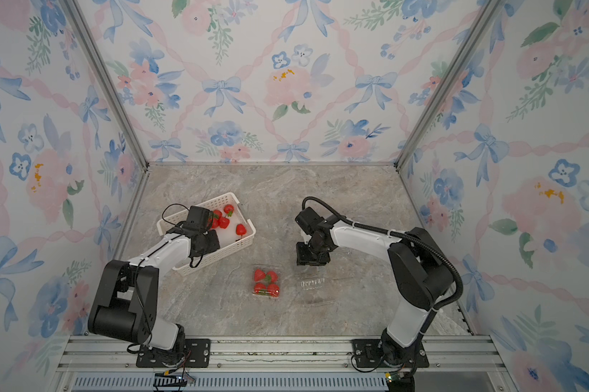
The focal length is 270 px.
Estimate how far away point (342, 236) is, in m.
0.65
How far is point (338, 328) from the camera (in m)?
0.81
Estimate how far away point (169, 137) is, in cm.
116.0
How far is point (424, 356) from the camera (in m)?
0.75
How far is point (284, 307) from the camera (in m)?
0.84
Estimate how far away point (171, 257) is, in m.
0.57
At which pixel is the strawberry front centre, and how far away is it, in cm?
(273, 289), 83.8 cm
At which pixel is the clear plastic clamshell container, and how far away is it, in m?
(267, 282), 0.871 m
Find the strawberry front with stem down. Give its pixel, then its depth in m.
(260, 288), 0.843 m
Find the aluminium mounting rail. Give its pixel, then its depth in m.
(228, 353), 0.772 m
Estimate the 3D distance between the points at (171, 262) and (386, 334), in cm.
55.2
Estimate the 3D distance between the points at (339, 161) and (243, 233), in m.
0.60
